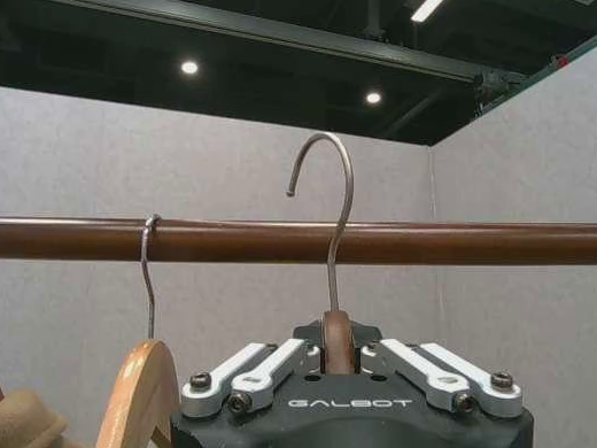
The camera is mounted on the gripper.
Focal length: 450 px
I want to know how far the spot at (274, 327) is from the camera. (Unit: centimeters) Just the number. 191
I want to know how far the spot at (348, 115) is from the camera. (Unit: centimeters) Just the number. 608
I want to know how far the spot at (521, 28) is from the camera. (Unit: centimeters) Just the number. 416
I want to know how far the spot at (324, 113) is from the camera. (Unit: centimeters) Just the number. 590
